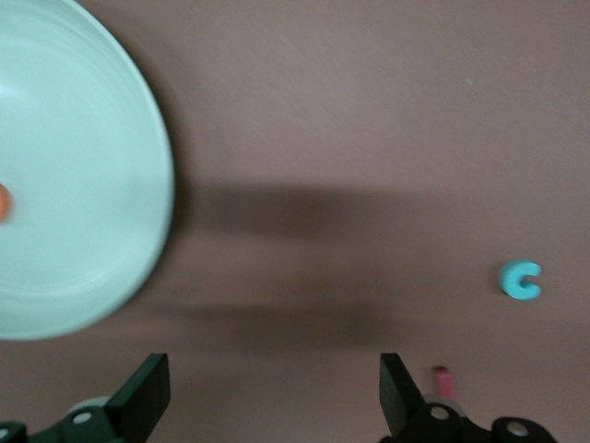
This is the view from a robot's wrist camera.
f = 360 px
more distant: the point at (252,410) or the point at (402,145) ... The point at (252,410)
distance camera to the green plate near (73,165) ... 208 millimetres
lens-to-point at (475,215) distance ... 220 millimetres
Euclidean the green plate near (73,165)–the point at (521,255) ... 280 millimetres
measured depth of the point at (521,255) ... 226 millimetres
depth reading for the point at (239,410) ... 249 millimetres
the point at (326,221) z-depth ... 221 millimetres
